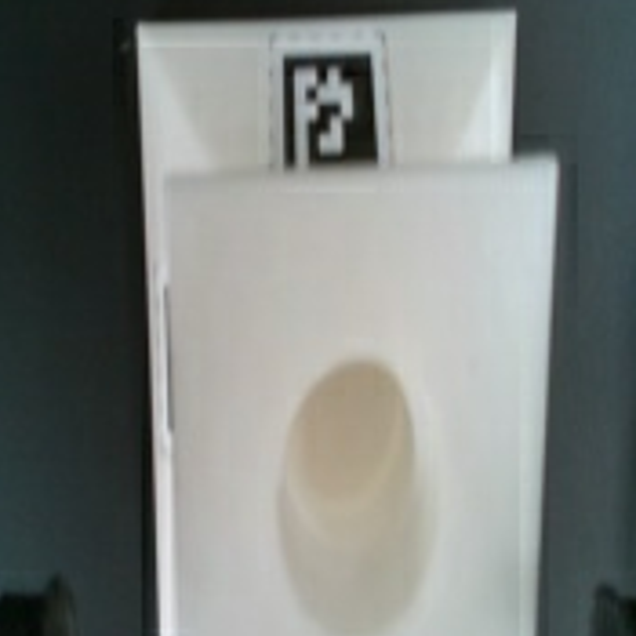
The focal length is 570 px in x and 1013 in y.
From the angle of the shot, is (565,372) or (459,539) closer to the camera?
(459,539)

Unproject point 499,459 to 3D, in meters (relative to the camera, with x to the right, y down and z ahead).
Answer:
(0.029, 0.013, 0.093)

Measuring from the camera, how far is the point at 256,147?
5.46 inches

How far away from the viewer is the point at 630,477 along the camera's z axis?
0.160 metres

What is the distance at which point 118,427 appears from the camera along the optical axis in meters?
0.147

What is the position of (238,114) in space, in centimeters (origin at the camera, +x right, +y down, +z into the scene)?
(-1.9, -2.8, 13.8)

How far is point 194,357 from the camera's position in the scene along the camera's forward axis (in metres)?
0.087

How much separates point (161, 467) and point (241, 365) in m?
0.070

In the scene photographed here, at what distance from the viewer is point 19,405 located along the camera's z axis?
14.4 cm

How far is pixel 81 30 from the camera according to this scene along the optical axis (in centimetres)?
13.5

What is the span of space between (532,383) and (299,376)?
36 millimetres

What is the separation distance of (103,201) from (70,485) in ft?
0.141

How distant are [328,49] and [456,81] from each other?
3.2 cm

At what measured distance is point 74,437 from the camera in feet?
0.480

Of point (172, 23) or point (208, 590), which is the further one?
point (172, 23)

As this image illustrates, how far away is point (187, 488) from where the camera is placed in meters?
0.090

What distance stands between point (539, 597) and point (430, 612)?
81mm

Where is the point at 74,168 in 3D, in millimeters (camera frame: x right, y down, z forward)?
(-60, -21, 139)

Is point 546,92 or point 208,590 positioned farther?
point 546,92

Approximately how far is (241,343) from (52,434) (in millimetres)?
83

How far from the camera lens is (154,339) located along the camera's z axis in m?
0.145
